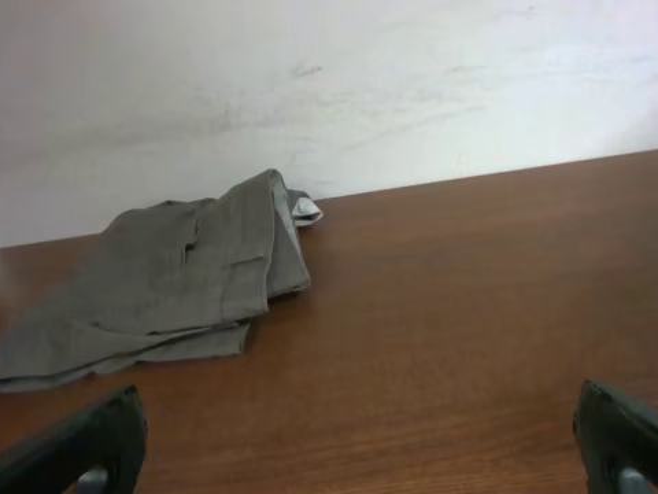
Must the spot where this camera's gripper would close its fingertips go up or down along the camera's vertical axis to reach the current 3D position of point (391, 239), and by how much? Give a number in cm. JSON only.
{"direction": "up", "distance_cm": 4.2}

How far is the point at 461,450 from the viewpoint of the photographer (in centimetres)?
26.2

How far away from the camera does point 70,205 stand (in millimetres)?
651

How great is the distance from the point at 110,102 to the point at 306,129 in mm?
248

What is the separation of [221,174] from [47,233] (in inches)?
10.99

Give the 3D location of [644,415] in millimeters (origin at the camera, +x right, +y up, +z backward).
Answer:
(53, -28, -70)

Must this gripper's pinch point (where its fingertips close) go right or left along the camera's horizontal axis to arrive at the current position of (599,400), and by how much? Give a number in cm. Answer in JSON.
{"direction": "right", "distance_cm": 4.6}

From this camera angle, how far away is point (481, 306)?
372 millimetres

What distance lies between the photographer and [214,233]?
1.620 feet

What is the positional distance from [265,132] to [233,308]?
305 millimetres

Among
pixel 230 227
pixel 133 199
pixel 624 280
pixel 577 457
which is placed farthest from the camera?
pixel 133 199

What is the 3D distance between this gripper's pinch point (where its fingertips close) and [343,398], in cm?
23.3

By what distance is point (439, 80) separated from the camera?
21.76 inches

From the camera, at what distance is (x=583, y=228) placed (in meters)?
0.447

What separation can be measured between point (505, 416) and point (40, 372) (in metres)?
0.365

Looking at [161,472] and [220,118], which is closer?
[161,472]

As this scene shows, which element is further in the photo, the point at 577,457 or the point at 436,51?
the point at 436,51

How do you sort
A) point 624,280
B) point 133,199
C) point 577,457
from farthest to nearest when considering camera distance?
1. point 133,199
2. point 624,280
3. point 577,457

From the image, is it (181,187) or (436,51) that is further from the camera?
(181,187)

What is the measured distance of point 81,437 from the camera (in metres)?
0.077

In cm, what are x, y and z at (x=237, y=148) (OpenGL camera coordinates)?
(-12.0, 13.1, -60.4)

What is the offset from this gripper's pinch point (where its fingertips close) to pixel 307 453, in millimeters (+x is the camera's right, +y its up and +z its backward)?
(-20, -97, -188)

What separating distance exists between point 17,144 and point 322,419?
0.566 meters

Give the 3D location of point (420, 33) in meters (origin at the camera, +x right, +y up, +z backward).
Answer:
(0.110, 0.257, -0.528)

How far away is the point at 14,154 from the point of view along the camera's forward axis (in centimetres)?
61.8

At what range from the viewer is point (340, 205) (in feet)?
1.973

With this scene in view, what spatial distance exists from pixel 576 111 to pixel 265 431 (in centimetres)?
54.6
